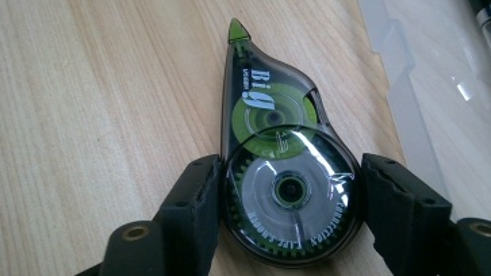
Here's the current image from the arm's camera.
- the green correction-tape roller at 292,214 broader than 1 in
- yes
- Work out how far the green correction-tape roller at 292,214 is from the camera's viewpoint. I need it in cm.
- Around 8.2 cm.
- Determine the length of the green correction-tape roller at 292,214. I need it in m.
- Approximately 0.064 m.
